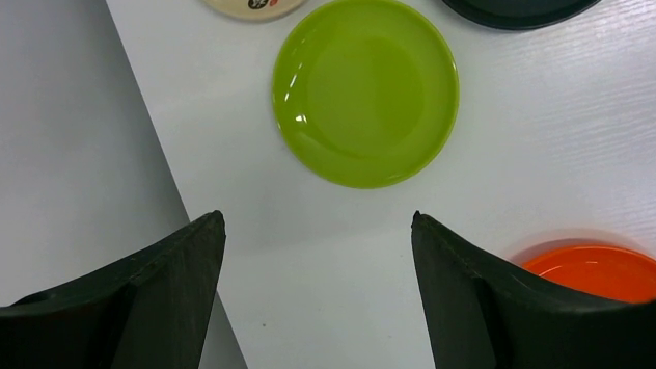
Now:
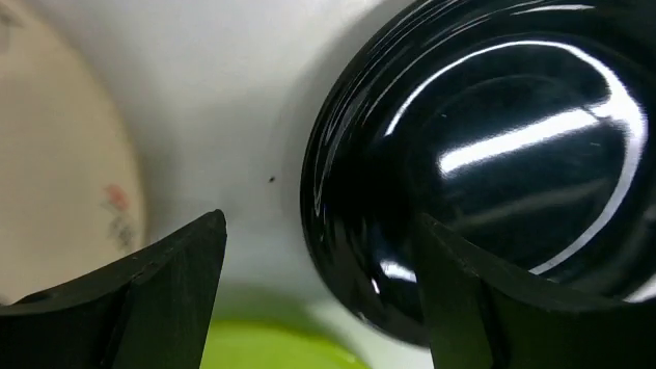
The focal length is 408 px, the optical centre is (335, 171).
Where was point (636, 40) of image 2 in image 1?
out of view
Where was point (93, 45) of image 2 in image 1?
out of view
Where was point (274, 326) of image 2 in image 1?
[394, 8]
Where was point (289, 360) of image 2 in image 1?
[399, 44]
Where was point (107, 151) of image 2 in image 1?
out of view
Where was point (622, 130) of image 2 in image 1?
out of view
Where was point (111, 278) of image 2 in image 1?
on the gripper
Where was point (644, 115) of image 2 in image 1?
out of view
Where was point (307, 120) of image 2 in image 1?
out of view
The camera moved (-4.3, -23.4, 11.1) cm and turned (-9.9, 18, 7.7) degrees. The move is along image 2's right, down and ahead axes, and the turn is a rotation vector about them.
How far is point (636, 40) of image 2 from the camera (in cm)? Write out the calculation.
Same point in image 1: out of view, so can't triangulate
Depth ≈ 12.7 cm
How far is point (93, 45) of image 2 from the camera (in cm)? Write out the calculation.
Same point in image 1: out of view, so can't triangulate
Depth ≈ 12.4 cm
